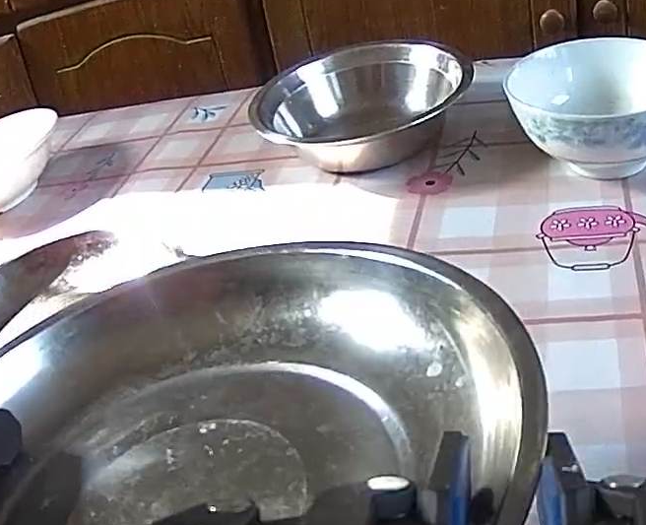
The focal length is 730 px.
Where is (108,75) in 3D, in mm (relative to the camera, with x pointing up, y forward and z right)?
(259, 990, -312)

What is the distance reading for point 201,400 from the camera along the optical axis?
220mm

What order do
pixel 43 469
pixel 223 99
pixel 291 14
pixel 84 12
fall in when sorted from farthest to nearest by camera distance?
pixel 84 12, pixel 291 14, pixel 223 99, pixel 43 469

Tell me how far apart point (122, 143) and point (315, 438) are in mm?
569

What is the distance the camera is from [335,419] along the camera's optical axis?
20.0 centimetres

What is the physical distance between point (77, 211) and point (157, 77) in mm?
422

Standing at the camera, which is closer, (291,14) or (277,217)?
(277,217)

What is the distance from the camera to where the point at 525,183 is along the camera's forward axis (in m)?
0.48

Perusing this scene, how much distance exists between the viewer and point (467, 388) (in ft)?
0.57

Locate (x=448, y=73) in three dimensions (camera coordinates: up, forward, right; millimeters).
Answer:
(145, 545, 93)

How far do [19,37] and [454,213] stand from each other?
0.81 meters

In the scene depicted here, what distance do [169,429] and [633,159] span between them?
331mm

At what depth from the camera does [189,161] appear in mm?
627

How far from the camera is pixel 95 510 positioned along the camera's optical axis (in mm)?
199

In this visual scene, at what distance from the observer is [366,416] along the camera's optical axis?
0.20 m

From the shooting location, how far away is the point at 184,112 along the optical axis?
722 mm

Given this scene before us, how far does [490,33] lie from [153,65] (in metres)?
0.45

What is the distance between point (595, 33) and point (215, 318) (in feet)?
2.28

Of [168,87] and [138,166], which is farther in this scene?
[168,87]

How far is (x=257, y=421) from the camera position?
0.21 metres

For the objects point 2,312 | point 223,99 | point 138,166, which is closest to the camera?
point 2,312

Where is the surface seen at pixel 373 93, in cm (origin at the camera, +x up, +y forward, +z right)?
(13.8, 59.0, 3.9)

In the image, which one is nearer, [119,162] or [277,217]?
[277,217]
